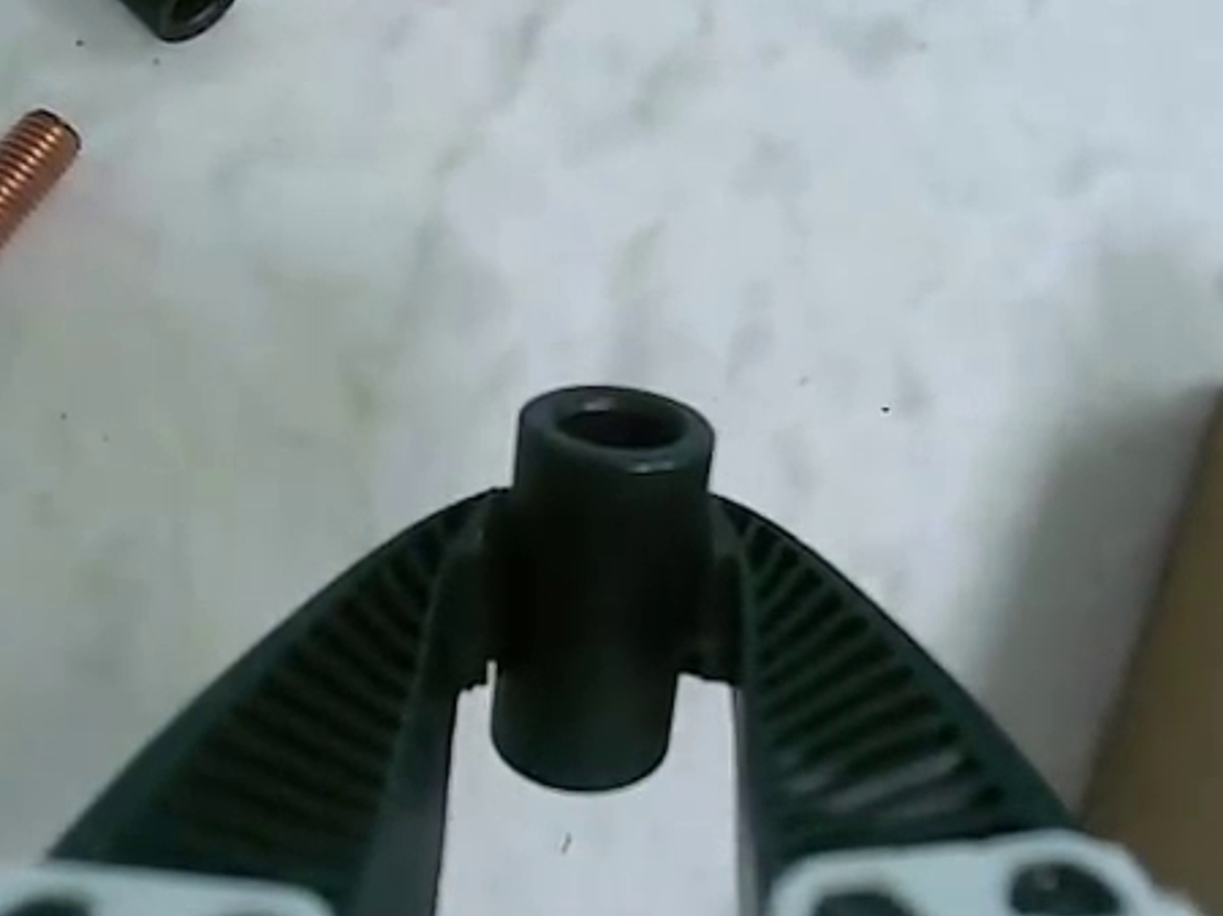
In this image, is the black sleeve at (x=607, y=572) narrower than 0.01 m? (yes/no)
No
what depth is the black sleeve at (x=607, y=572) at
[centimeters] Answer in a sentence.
The black sleeve at (x=607, y=572) appears at a camera distance of 12.0 cm.
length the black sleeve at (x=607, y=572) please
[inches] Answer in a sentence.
Physically, the black sleeve at (x=607, y=572) is about 1.7 in in length.
